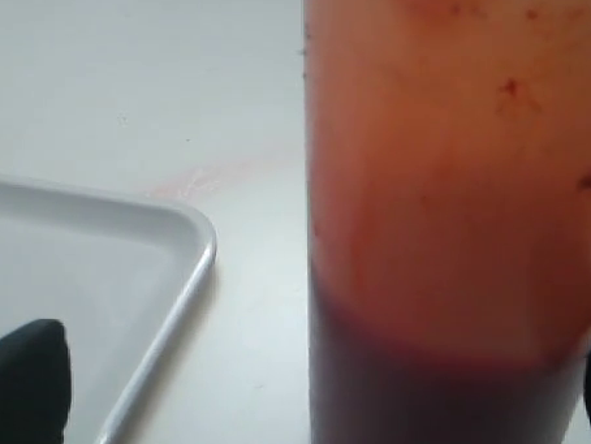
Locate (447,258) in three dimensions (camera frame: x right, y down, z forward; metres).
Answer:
(0.025, 0.006, 0.103)

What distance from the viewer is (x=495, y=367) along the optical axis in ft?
0.384

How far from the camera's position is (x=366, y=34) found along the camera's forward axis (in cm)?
8.9

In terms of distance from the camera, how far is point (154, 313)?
226 mm

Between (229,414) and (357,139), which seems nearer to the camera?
(357,139)

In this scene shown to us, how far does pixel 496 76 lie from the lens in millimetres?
82

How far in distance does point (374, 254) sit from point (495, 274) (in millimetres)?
21

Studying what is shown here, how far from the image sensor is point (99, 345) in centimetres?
21.9

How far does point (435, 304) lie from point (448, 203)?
0.071 feet

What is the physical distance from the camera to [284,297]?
0.236 meters

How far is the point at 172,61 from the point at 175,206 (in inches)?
6.10

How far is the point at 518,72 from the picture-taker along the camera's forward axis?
81mm

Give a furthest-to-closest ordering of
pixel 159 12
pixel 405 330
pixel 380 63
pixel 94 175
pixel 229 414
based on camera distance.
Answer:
pixel 159 12
pixel 94 175
pixel 229 414
pixel 405 330
pixel 380 63

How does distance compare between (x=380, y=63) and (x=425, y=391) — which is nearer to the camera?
(x=380, y=63)

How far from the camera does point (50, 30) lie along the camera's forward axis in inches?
16.49

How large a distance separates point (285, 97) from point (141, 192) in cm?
10.4

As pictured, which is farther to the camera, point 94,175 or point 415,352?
point 94,175

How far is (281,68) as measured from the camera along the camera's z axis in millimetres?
375

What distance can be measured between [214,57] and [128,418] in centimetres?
24.6

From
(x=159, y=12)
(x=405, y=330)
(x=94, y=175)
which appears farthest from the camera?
(x=159, y=12)

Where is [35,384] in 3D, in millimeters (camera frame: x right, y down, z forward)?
(-38, 24, 97)

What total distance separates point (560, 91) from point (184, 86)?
0.300m

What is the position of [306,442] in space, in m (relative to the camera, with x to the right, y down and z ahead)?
(0.003, 0.065, 0.192)
